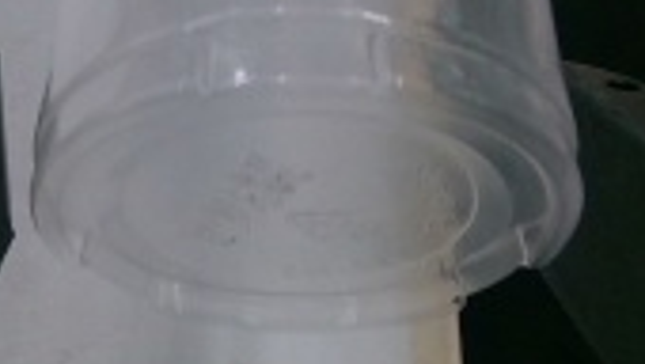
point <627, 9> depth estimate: 37.5 centimetres
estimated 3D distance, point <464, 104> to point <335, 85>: 1.2 centimetres
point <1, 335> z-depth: 20.2 centimetres
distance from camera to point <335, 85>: 7.5 centimetres
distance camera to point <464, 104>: 7.9 centimetres
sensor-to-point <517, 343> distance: 36.7 centimetres
